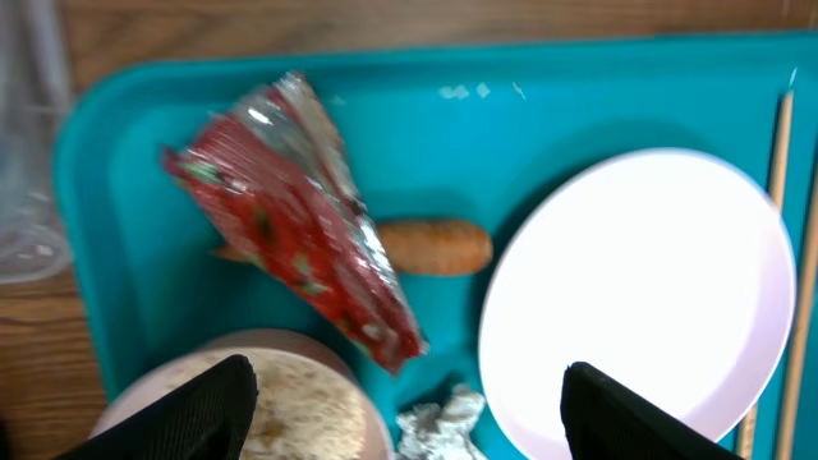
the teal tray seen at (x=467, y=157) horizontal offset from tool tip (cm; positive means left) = -2.9
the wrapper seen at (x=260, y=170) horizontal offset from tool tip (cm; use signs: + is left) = 5.8
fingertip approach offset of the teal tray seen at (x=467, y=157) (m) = 0.131
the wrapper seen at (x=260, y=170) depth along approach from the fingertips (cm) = 8.4
